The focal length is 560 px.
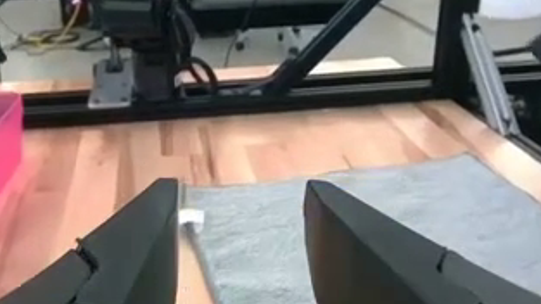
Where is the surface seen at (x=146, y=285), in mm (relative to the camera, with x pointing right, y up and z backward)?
(-16, -17, -71)

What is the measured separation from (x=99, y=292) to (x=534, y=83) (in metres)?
0.77

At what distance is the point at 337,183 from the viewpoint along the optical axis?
1.737ft

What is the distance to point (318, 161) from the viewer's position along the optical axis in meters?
0.57

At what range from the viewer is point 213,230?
0.45 m

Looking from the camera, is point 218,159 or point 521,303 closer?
point 521,303

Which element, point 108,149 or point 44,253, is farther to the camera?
point 108,149

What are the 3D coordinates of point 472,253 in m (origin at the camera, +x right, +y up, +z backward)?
(0.146, -0.073, -0.442)

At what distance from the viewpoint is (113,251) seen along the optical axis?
72 millimetres

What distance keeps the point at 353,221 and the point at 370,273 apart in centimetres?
1.1

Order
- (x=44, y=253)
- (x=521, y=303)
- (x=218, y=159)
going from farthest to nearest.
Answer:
(x=218, y=159), (x=44, y=253), (x=521, y=303)

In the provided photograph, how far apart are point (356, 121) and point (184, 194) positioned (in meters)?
0.25

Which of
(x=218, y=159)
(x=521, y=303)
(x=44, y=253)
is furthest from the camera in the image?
(x=218, y=159)

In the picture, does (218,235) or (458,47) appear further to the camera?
(458,47)

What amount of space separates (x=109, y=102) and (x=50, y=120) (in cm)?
7.1

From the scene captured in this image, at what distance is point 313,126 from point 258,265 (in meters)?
0.26

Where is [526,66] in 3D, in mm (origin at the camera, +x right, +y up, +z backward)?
(330, 114, -775)

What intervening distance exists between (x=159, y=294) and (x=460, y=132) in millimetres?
598

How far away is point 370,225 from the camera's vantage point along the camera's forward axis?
0.286 ft

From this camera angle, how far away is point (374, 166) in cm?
55.9

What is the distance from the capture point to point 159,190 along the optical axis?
0.10m

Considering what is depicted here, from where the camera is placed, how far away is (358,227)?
0.09 metres

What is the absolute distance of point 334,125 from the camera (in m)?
0.65
